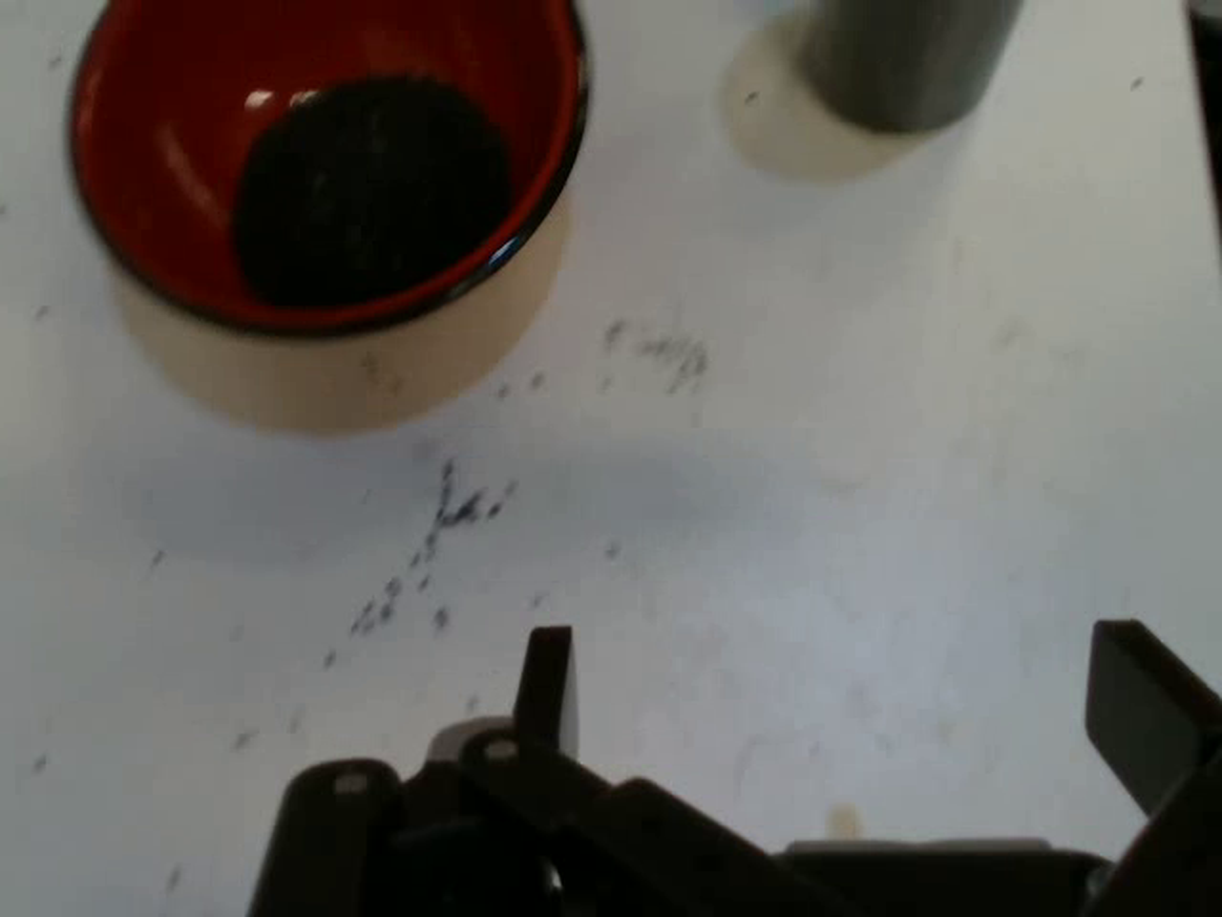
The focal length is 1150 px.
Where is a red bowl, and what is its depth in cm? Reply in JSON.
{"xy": [323, 165], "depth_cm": 39.5}
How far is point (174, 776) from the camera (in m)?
0.34
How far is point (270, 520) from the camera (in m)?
0.36
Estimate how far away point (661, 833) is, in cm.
10.7
